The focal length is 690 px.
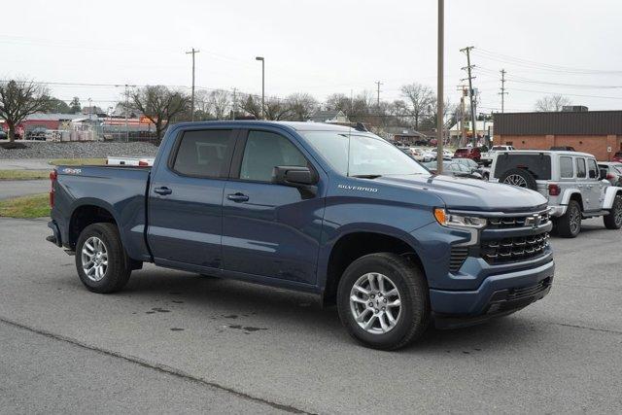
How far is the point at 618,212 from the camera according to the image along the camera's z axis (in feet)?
55.5

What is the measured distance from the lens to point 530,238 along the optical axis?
5949mm

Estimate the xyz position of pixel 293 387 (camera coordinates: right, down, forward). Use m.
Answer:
(-0.12, 1.25, 4.81)

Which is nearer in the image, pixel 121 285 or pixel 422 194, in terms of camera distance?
pixel 422 194

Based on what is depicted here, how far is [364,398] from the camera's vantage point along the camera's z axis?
15.1 feet

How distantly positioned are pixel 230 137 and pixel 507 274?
10.0 feet

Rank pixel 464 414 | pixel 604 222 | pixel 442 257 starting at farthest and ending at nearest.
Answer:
1. pixel 604 222
2. pixel 442 257
3. pixel 464 414

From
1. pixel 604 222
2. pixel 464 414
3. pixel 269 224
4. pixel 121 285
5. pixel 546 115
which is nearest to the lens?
pixel 464 414

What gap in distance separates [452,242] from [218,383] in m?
2.08

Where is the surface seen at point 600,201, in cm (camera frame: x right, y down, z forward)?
(668, -13, 1597)

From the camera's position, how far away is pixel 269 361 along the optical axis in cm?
544

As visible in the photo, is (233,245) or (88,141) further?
(88,141)

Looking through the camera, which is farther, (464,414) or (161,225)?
(161,225)

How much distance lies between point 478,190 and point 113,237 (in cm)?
417

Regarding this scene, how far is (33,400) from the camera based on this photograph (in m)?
4.52

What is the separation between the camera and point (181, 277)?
30.1 feet

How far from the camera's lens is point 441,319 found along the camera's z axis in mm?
5582

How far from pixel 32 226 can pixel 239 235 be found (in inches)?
374

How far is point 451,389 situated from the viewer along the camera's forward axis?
4.81 meters

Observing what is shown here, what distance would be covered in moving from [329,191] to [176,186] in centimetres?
193

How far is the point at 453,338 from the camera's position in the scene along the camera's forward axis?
6.19 metres

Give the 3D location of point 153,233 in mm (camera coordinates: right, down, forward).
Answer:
(-1674, 278, 7324)

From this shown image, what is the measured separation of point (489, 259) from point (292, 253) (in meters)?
1.74
